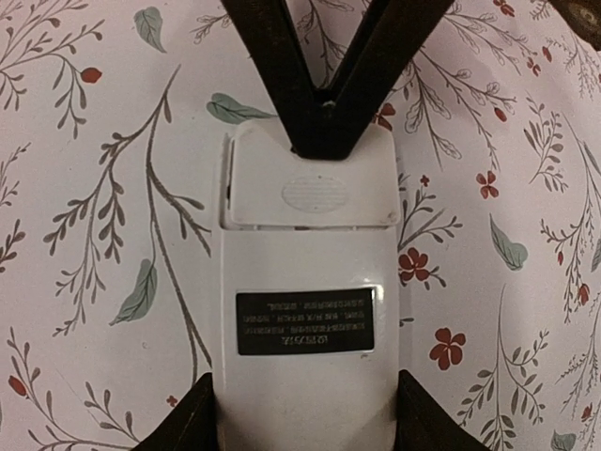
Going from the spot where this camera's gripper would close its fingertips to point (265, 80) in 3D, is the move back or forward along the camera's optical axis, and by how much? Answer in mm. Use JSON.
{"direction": "back", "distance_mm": 20}

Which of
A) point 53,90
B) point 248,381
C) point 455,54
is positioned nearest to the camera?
point 248,381

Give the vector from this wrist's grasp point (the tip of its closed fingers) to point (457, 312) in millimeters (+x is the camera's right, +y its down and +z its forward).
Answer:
(58, -19, 17)

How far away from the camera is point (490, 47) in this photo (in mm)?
131

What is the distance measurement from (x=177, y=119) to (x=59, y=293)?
0.078 m

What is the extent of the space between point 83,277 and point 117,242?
1.9 centimetres

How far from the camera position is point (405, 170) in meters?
0.114

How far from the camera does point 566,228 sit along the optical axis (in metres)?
0.123

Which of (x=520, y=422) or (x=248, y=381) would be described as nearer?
(x=248, y=381)

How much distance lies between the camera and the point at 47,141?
3.86 inches

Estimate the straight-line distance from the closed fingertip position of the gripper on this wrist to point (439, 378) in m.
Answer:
0.053

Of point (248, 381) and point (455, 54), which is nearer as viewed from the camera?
point (248, 381)

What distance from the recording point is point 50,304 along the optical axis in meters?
0.091

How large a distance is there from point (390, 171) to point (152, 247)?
8.0cm

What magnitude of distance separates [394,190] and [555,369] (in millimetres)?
130

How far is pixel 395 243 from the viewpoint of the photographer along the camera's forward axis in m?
0.090

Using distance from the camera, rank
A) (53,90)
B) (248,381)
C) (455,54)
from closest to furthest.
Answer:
(248,381), (53,90), (455,54)

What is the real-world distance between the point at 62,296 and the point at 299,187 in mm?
94

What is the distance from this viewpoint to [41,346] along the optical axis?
0.088 meters

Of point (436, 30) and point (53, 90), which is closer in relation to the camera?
point (53, 90)

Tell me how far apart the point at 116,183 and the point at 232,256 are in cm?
5.4

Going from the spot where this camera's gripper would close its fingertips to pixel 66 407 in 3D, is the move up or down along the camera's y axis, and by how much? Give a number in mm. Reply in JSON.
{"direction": "down", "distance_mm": 18}

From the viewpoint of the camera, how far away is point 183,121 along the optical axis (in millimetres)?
106

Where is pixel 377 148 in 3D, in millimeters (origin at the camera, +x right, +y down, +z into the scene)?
(23, -23, 93)

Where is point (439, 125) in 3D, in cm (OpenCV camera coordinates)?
(5.6, -4.0, 11.9)

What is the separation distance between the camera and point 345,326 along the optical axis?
83mm

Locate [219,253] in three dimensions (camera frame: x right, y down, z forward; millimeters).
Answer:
(-23, 8, 86)
